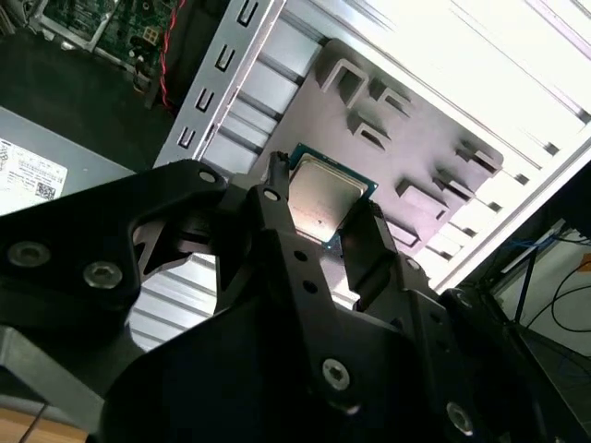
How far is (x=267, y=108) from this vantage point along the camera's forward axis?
351 mm

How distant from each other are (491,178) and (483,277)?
127.6cm

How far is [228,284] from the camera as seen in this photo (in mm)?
105

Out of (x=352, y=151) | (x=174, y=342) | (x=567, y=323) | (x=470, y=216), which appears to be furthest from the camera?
(x=567, y=323)

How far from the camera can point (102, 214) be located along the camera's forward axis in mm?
78

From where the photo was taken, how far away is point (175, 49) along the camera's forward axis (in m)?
0.173

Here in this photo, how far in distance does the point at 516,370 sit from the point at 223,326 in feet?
0.256

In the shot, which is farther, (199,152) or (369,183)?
(199,152)

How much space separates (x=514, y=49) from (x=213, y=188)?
343 mm

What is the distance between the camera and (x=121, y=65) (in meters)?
0.316

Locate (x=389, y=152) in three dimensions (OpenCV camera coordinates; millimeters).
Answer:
(95, -67, 368)

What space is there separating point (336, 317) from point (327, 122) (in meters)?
0.300

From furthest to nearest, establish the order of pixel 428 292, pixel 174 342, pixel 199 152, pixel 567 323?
pixel 567 323 > pixel 199 152 > pixel 428 292 > pixel 174 342

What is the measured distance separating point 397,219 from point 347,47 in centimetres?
18.7

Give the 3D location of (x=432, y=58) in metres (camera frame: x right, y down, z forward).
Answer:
(0.125, -0.145, 0.328)

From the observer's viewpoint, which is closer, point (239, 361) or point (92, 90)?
point (239, 361)

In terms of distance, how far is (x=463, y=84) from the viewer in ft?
1.114

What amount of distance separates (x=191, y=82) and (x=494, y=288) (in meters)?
1.538

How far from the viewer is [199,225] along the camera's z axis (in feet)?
0.347

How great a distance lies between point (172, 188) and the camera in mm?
96

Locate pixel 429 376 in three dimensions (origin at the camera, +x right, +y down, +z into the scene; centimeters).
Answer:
(2.7, 3.2, 7.4)

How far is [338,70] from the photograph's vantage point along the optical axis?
0.293 m

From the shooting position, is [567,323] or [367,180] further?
[567,323]
